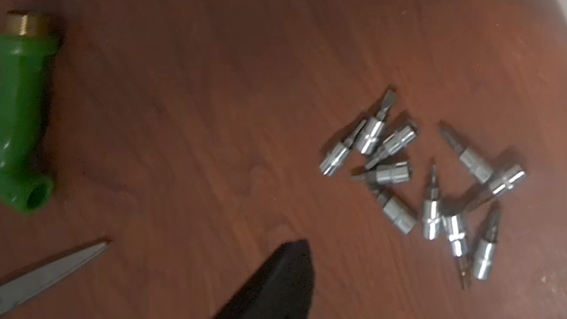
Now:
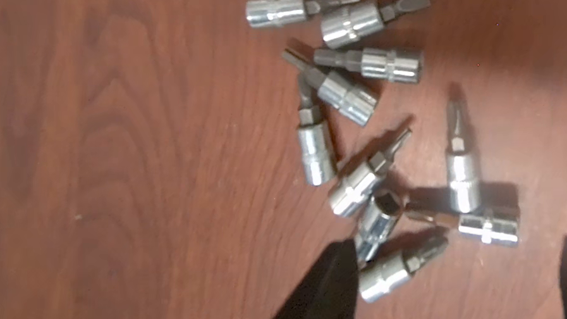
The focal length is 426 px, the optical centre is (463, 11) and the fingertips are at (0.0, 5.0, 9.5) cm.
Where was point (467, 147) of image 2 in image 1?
[464, 146]
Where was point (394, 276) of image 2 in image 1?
[487, 251]
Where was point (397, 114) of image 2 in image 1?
[423, 161]
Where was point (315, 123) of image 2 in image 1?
[388, 199]
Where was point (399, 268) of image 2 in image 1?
[486, 244]
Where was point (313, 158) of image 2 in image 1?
[398, 218]
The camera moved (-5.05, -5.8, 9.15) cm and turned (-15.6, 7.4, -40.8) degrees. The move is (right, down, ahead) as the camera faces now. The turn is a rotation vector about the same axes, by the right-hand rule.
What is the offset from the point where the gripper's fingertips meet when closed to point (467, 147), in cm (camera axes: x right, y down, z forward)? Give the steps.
Match in image 1: (464, 146)
Lens distortion: small
Corrected for the turn = (464, 146) rotated by (15.6, -7.4, 40.8) degrees = (366, -14)
Shift in y = -14 - 147 = -161 px
Pixels from centre = -14 - 11 = -25 px
Depth = (focal length * move down - pixels from centre * move ahead) / shift = (426 * (-5.8) - (-25) * 9.15) / (-161) = (-2470.8 - (-228.75)) / (-161) = -2242.05 / (-161) = 13.9 cm
Right of the camera ≈ 0.1 cm
Down from the camera ≈ 4.1 cm
From the fingertips = (right, down, depth) - fingertips = (0.1, 4.1, 13.9) - (0.0, 5.0, 9.5) = (0.1, -0.9, 4.4) cm
If I closed now, would that point be between the fingertips? no
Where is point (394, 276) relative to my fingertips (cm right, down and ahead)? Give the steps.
Match in image 1: (487, 251)
Lens distortion: small
Corrected for the turn = (487, 251) rotated by (15.6, -7.4, 40.8) degrees = (324, 71)
Shift in y = 71 - 276 = -205 px
Pixels from centre = 71 - 11 = 60 px
Depth = (focal length * move down - pixels from centre * move ahead) / shift = (426 * (-5.8) - 60 * 9.15) / (-205) = (-2470.8 - 549) / (-205) = -3019.8 / (-205) = 14.7 cm
Right of the camera ≈ -2.4 cm
Down from the camera ≈ 8.5 cm
From the fingertips = (right, down, depth) - fingertips = (-2.4, 8.5, 14.7) - (0.0, 5.0, 9.5) = (-2.4, 3.5, 5.2) cm
If I closed now, would that point be between the fingertips? no
